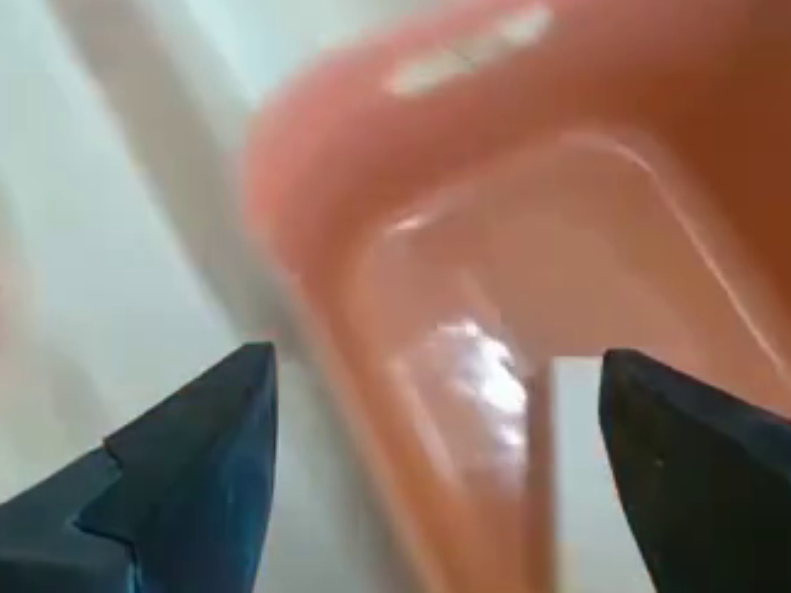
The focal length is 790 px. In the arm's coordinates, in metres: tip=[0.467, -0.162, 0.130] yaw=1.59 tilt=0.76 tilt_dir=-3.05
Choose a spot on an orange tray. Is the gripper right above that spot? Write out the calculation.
Orange tray: at (621, 162)
Going straight down, the gripper lands at: (433, 477)
Offset right in the image ≈ 0.063 m
Offset up in the image ≈ 0.098 m
Image right, in the arm's axes = (cos(yaw), sin(yaw)) = (cos(1.59), sin(1.59)) = (-0.019, 1.000)
Image up, in the arm's axes = (-sin(yaw), cos(yaw)) = (-1.000, -0.019)
Move = offset right × image right + offset up × image up = 0.063 × (-0.019, 1.000) + 0.098 × (-1.000, -0.019) = (-0.099, 0.061) m
New position = tip + move = (0.467, -0.162) + (-0.099, 0.061) = (0.368, -0.101) m
Distance to move = √((-0.099)² + 0.061²) = 0.116 m
Lined up (within 0.02 m)? 0.116 ≥ 0.02, so no
